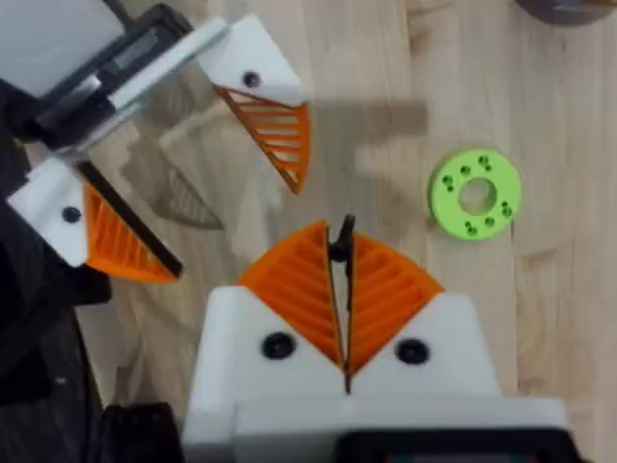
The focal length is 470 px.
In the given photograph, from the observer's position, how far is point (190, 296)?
19.01 inches

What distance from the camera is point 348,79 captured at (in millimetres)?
428

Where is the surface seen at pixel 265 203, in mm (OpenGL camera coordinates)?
(-41, 27, -458)

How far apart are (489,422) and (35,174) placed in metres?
0.264

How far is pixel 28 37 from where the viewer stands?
210mm

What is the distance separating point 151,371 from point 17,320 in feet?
0.553

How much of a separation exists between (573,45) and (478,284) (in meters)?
0.249

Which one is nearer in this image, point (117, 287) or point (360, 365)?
point (360, 365)

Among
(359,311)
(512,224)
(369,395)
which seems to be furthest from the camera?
(512,224)

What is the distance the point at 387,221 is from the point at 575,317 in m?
0.239

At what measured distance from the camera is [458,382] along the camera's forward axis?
0.125 m

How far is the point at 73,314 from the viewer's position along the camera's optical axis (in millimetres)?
489

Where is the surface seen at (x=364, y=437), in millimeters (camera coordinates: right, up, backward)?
(12, -44, -100)

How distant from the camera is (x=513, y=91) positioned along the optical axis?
43.4cm

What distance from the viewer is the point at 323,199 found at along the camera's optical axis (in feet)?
1.502

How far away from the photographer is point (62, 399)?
149.6 cm

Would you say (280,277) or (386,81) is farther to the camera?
(386,81)

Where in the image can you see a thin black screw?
(342, 232)
